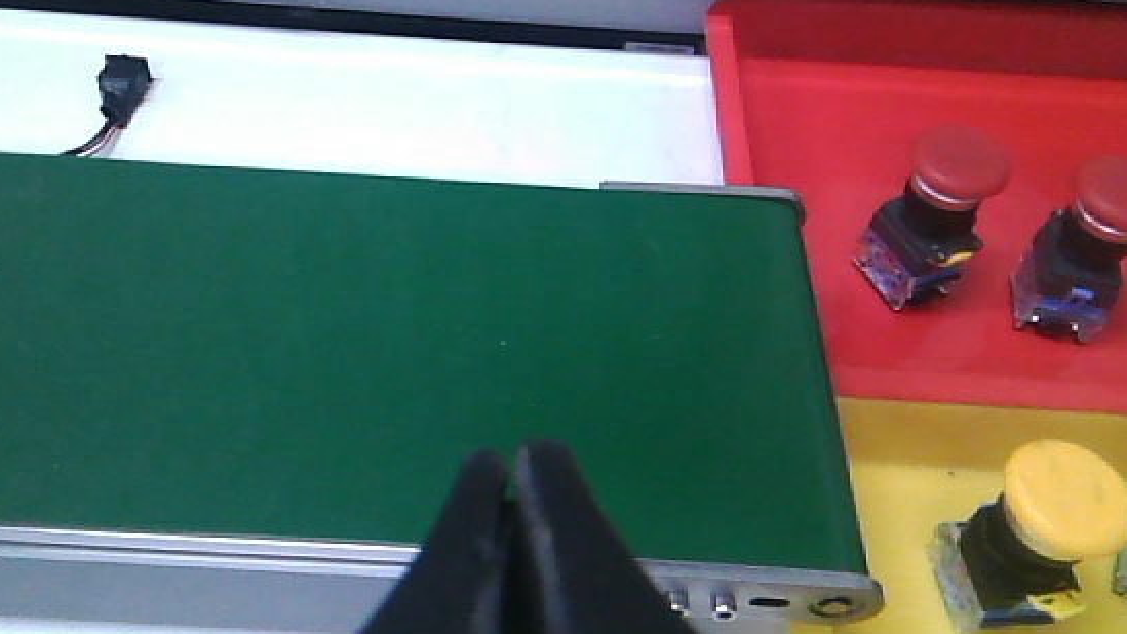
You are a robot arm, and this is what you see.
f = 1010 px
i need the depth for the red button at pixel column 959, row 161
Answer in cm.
~39.3 cm

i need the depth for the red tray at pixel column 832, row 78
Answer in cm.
~54.1 cm

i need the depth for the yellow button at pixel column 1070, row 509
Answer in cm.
~29.9 cm

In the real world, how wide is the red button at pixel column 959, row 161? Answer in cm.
~3.5 cm

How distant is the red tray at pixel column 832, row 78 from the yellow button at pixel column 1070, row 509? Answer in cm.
~29.4 cm

